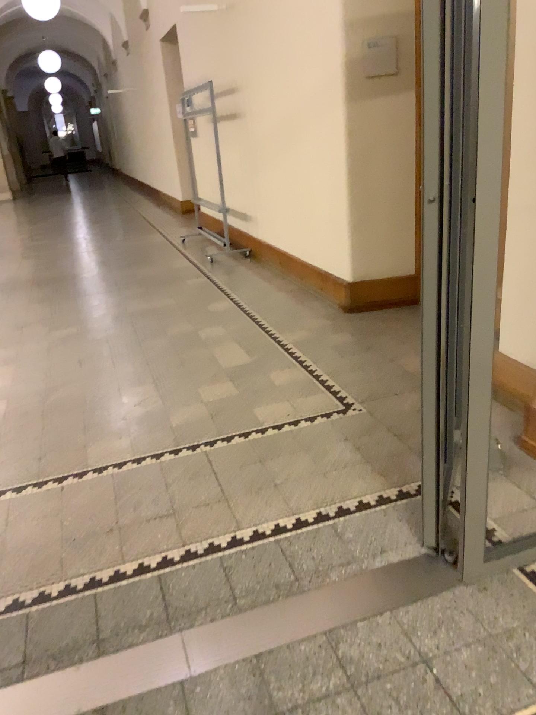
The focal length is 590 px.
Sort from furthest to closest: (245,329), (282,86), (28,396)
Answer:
(282,86) → (245,329) → (28,396)

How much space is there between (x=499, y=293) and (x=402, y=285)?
2.85 meters

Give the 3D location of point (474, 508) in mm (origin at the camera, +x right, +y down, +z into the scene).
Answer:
(586, 447, 1674)

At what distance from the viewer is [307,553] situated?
1932mm

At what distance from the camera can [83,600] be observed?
1.81 meters

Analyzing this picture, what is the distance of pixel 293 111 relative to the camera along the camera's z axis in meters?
4.63

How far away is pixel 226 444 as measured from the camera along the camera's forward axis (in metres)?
2.67

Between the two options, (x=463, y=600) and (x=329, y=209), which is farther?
(x=329, y=209)

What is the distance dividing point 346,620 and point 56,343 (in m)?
3.12

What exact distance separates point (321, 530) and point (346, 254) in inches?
99.4

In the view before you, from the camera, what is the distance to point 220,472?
2447mm

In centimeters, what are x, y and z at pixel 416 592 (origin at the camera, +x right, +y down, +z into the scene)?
(43, 71, 173)

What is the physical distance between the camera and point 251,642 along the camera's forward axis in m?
1.61

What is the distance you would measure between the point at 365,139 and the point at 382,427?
84.2 inches

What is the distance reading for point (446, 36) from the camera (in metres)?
1.70

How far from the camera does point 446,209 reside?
158cm

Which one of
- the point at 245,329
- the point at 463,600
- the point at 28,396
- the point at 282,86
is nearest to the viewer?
the point at 463,600

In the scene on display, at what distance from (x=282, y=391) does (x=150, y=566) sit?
1371mm

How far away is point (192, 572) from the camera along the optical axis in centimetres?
189

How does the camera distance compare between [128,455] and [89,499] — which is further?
[128,455]

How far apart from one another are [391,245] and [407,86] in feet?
3.37

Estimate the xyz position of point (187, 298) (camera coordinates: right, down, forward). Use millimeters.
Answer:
(-659, -420, 4910)

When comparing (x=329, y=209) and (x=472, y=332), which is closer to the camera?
(x=472, y=332)
